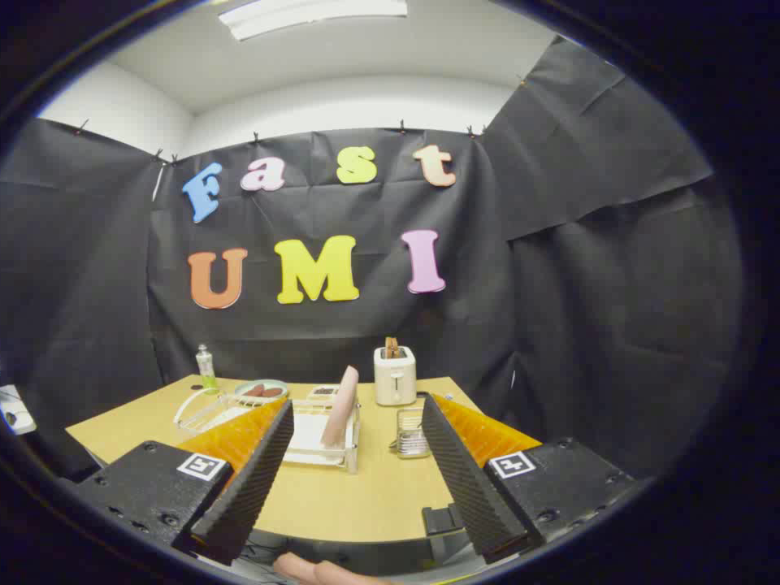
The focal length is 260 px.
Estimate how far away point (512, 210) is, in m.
0.990
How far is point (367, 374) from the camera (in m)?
1.056
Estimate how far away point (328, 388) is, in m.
0.860
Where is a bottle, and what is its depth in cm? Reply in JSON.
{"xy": [205, 362], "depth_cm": 77.4}
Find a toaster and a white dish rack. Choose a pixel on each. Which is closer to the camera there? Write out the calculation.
Toaster: pixel (393, 368), depth ≈ 73.0 cm
White dish rack: pixel (306, 452), depth ≈ 40.7 cm
Comparison: 40.7 < 73.0
Closer: white dish rack
